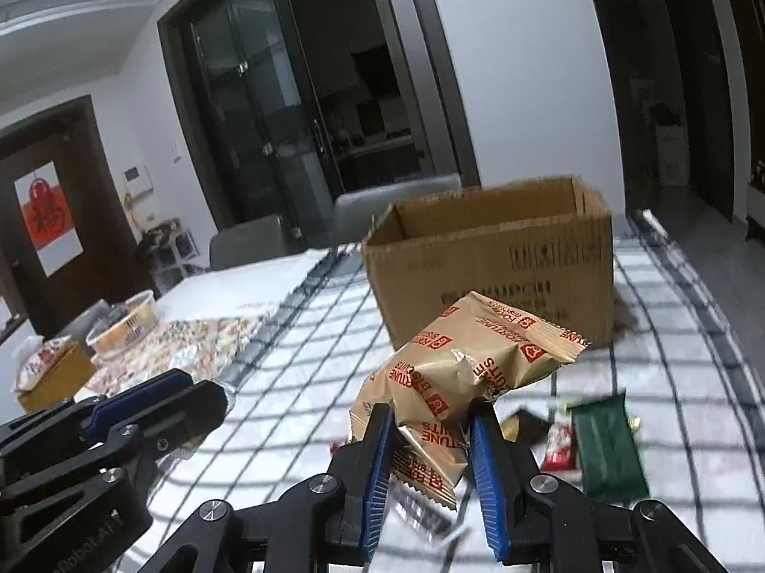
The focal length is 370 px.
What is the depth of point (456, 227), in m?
0.458
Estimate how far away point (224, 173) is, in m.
1.851
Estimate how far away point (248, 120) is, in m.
1.624
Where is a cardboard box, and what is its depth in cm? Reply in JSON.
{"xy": [532, 245], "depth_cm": 30.7}
